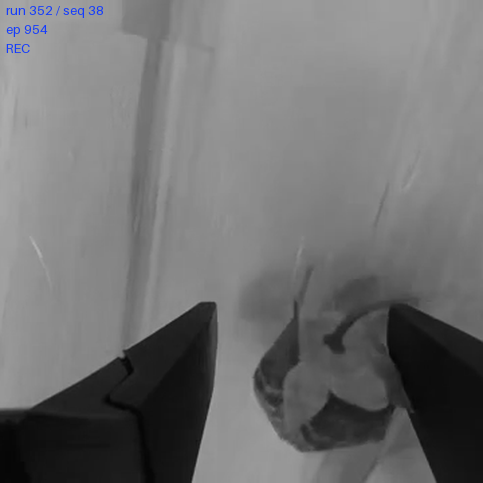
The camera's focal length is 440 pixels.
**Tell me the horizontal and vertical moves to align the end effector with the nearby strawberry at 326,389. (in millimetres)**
4 millimetres right, then 9 millimetres down

